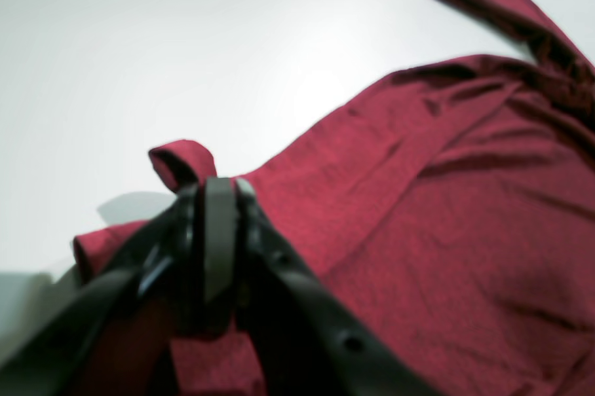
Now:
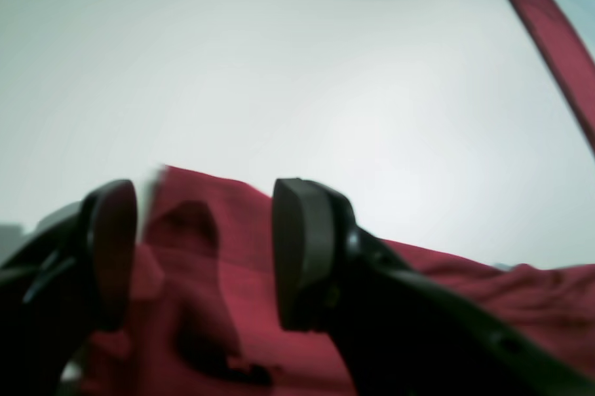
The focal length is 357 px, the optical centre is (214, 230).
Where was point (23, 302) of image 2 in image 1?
on the gripper
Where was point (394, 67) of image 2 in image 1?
[282, 78]
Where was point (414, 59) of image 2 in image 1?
[301, 60]
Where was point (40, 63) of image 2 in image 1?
out of view
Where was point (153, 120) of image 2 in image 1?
[37, 258]
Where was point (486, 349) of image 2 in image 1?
on the gripper
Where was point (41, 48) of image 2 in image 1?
out of view
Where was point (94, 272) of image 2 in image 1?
on the gripper
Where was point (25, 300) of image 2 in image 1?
on the gripper
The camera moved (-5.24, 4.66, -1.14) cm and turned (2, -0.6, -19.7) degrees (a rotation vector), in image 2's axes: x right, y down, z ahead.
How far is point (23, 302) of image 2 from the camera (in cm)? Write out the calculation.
Same point in image 1: it moves with the camera, so can't triangulate
Depth by eye: about 6.5 cm
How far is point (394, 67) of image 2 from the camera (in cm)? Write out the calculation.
Same point in image 1: (282, 78)
Lens distortion: small
Without the rotation = (282, 78) rotated by (-2, 0.6, 19.7) degrees = (330, 124)
Shift in x = 330 - 394 = -64 px
Pixels from centre = 330 - 214 = 116 px
Depth = (focal length * move right - pixels from centre * move ahead) / shift = (357 * (-5.24) - 116 * (-1.14)) / (-64) = (-1870.68 - (-132.24)) / (-64) = -1738.44 / (-64) = 27.2 cm
